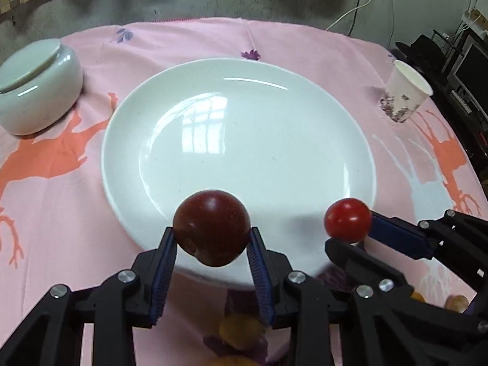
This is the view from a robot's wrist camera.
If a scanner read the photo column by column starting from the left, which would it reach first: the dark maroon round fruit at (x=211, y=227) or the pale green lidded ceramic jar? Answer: The pale green lidded ceramic jar
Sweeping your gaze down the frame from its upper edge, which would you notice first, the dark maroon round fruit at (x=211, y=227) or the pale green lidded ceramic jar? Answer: The pale green lidded ceramic jar
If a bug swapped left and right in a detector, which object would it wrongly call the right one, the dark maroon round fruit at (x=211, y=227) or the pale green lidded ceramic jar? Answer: The pale green lidded ceramic jar
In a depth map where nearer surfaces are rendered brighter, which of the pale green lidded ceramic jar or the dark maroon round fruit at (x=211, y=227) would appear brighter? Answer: The dark maroon round fruit
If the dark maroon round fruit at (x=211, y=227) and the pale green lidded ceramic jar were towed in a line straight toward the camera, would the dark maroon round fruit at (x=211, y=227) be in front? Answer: Yes
